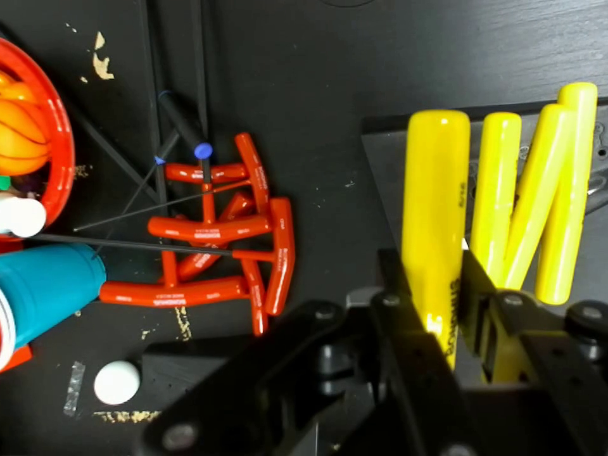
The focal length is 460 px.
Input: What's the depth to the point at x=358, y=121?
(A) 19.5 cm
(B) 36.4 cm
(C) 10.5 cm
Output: B
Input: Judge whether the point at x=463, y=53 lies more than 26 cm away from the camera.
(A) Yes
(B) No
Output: A
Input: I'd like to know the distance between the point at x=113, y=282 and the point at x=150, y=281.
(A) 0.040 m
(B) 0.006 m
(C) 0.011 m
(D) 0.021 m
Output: A
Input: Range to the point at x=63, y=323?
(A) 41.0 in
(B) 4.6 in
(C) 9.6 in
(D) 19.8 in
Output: D
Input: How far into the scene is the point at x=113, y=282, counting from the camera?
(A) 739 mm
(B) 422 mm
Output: B
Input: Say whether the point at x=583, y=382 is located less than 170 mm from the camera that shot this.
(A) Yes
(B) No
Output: A
